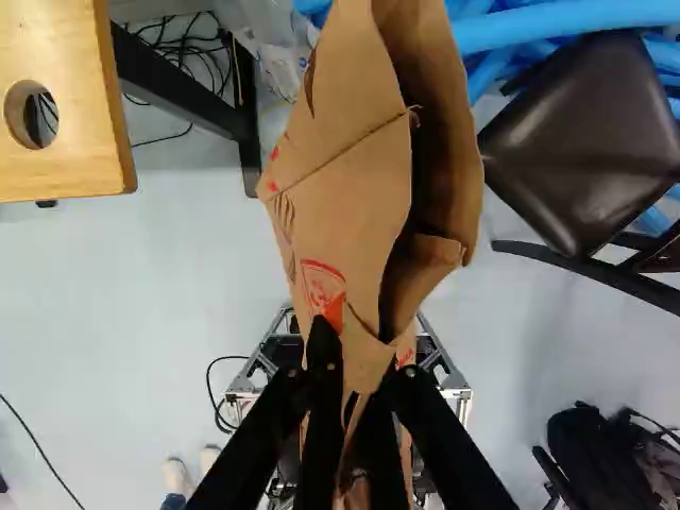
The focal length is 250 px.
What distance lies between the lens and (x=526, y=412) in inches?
48.96

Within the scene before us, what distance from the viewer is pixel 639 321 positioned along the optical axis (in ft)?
3.671

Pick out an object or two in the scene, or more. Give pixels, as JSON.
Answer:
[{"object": "crumpled bag", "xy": [355, 181]}]

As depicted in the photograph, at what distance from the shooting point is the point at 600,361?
116.9 cm

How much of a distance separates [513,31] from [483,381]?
1281mm

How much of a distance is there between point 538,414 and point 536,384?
0.190 m

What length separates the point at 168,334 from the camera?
3.815 ft

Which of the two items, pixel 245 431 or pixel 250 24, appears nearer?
pixel 245 431

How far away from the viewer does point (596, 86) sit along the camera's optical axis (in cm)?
50.8

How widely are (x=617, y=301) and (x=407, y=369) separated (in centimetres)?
151.8

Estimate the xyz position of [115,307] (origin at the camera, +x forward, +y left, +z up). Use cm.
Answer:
(113.2, 105.4, -18.6)

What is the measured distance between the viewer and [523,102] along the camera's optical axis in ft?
1.731

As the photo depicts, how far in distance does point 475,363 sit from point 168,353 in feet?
4.718

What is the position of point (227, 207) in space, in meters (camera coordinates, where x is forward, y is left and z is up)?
(1.015, 0.485, 0.235)

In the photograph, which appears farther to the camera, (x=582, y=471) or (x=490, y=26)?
(x=582, y=471)

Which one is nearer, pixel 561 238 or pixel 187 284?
pixel 561 238

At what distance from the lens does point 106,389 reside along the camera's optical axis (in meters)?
1.242

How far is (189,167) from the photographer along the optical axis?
0.976m
